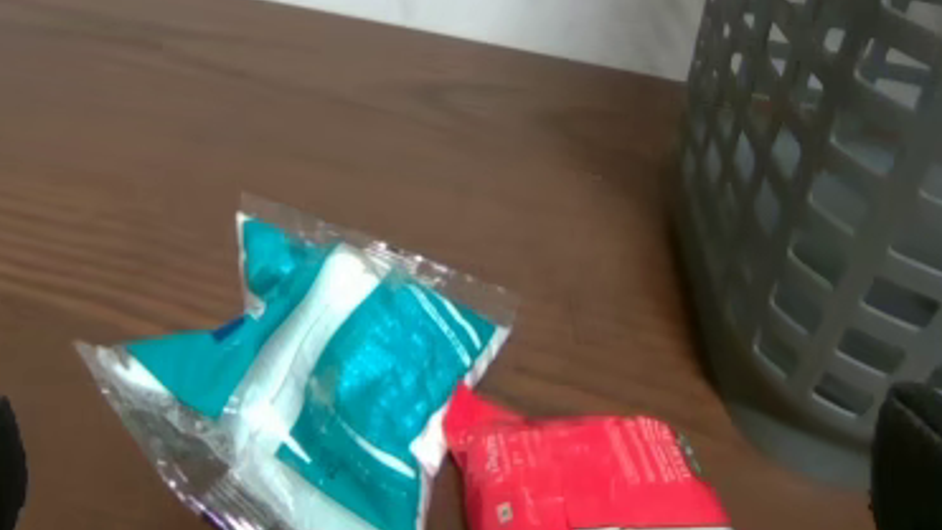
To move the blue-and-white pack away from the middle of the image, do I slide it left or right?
left
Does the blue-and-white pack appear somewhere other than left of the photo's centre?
no
